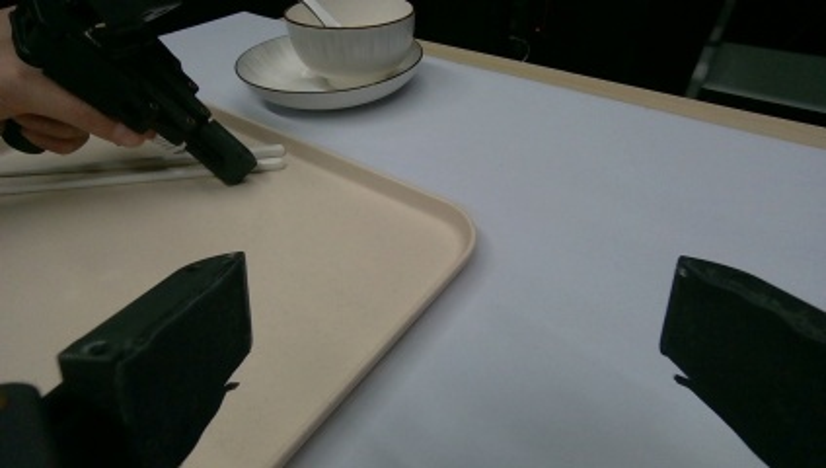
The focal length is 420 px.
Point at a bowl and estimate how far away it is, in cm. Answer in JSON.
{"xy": [353, 53], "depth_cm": 34.3}
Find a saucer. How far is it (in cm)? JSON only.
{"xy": [271, 69], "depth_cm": 41.8}
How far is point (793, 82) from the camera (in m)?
1.13
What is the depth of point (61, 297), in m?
0.23
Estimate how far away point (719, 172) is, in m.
0.29
